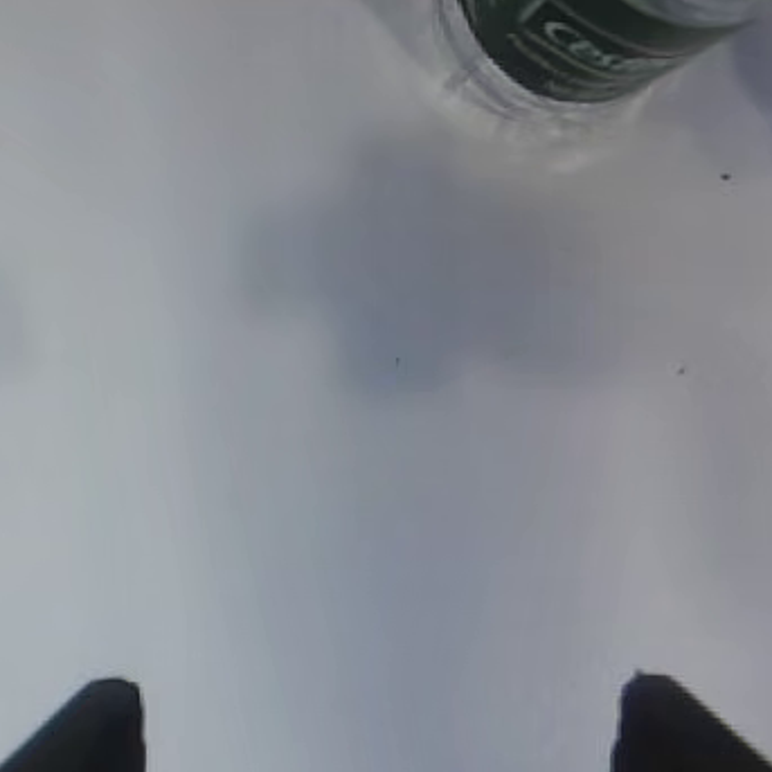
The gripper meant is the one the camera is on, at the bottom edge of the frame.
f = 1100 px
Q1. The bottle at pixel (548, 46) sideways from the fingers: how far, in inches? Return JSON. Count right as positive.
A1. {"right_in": 1.4}

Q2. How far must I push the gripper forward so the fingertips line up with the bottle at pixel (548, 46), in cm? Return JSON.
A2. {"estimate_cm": 13.9}

